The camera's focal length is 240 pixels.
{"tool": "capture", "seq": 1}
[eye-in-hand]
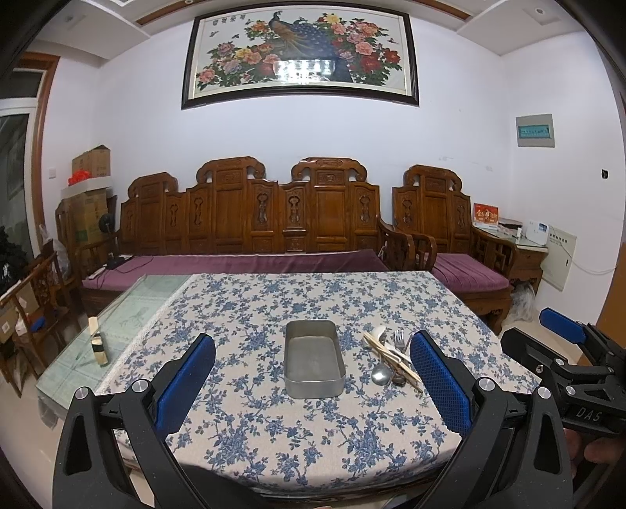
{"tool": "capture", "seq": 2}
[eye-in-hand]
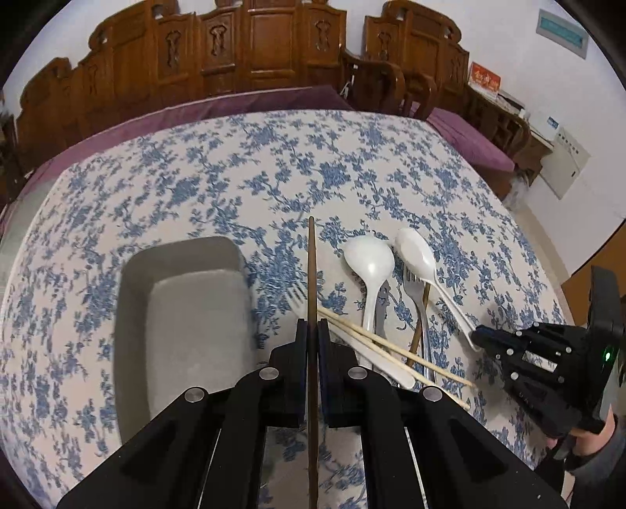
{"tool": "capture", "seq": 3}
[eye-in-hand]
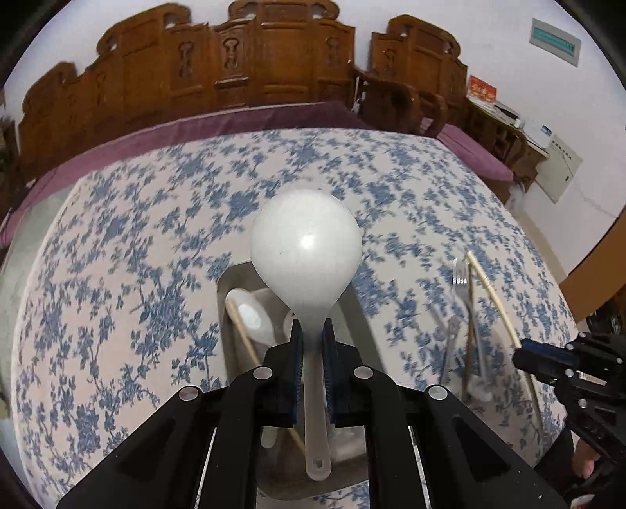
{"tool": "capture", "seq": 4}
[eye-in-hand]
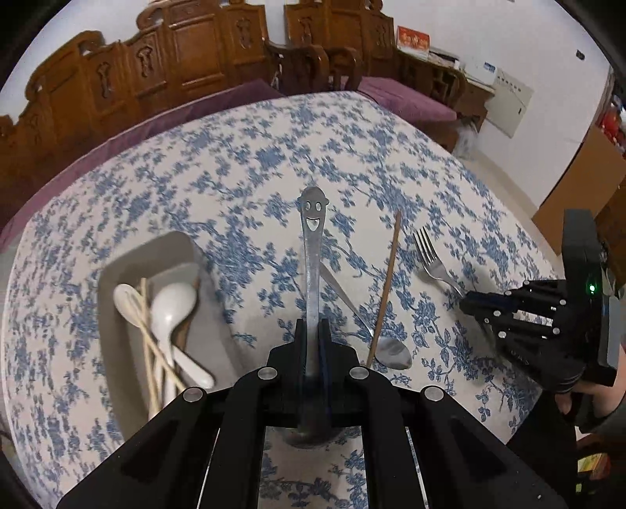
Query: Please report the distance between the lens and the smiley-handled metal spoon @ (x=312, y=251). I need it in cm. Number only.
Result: 14.4
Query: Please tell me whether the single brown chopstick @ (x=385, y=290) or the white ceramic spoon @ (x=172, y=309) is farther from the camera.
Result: single brown chopstick
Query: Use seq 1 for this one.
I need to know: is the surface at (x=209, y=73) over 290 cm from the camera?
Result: nope
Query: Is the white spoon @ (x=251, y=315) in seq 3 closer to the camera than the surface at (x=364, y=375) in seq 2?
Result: nope
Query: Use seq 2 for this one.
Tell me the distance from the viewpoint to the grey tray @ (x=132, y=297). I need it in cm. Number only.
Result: 18.7
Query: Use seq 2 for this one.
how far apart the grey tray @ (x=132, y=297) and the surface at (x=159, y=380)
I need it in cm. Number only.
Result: 8.5
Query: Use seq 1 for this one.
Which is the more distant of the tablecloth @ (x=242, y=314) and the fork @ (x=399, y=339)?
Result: tablecloth
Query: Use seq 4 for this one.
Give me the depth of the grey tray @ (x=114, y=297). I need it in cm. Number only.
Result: 19.6
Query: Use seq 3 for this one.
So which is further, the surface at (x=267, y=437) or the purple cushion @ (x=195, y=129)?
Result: purple cushion @ (x=195, y=129)
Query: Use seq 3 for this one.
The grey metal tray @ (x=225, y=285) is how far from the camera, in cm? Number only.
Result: 21.7
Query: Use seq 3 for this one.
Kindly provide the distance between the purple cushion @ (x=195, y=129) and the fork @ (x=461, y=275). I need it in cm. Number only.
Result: 98.1
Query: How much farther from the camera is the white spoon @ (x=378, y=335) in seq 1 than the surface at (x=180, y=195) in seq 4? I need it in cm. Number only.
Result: 26.6
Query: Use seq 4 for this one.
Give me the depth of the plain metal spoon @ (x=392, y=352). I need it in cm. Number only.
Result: 20.4
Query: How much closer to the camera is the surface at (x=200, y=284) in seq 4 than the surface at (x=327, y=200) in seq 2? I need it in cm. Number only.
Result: 8.0
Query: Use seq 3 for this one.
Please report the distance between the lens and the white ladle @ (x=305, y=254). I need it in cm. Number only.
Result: 9.8
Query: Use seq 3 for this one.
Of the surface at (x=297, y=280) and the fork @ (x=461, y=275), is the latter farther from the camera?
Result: yep
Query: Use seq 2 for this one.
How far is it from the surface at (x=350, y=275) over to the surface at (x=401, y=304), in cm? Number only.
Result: 6.4
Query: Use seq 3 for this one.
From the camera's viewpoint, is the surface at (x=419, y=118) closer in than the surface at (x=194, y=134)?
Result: yep
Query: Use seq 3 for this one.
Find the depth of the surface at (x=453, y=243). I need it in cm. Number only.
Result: 34.3
